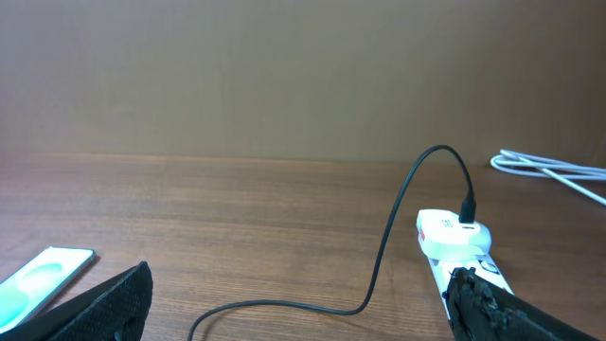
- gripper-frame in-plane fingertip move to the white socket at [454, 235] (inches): 6.5 to the right / 5.1 down
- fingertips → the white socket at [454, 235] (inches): 11.3
